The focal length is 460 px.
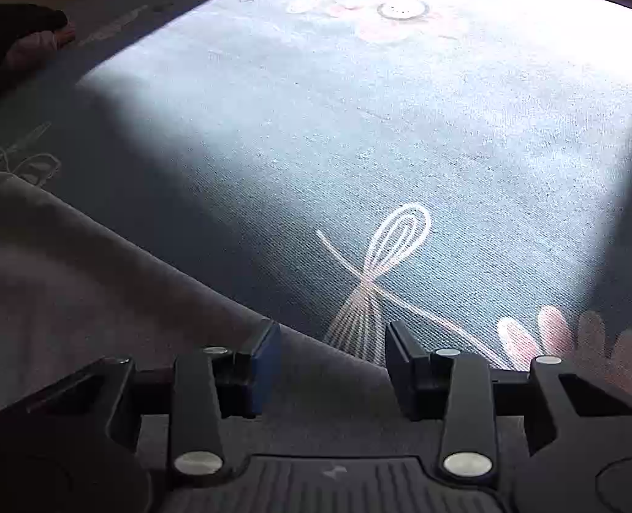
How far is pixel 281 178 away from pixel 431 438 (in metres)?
0.197

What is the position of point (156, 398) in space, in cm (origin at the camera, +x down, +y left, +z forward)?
(3.0, 3.4, 8.9)

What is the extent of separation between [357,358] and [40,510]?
0.179 metres

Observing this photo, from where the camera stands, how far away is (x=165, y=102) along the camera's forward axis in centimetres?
40.7

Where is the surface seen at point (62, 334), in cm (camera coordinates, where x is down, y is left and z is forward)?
(5.2, 16.2, 25.7)

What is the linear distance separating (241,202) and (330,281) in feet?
0.299

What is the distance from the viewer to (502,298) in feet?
0.744

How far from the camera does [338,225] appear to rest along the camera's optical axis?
10.81 inches

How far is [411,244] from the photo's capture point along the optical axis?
25.8 centimetres

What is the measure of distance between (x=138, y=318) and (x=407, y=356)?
0.192 m

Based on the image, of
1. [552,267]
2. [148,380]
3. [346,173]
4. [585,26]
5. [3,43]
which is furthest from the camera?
[3,43]

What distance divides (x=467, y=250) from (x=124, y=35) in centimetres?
57.5

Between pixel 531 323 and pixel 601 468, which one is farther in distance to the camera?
pixel 531 323

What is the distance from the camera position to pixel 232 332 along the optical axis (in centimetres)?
23.3

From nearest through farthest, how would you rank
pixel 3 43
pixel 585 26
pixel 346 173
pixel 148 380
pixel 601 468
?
pixel 601 468 → pixel 148 380 → pixel 346 173 → pixel 585 26 → pixel 3 43

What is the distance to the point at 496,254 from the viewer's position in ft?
0.801

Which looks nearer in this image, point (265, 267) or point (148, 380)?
point (148, 380)

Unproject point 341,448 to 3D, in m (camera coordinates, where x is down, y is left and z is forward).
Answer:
(0.085, -0.011, 0.190)

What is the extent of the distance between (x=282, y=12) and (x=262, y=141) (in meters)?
0.265

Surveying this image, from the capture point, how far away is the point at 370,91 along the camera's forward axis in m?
0.360

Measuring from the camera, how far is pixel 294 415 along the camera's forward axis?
0.664 ft

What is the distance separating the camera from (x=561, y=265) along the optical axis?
0.762ft
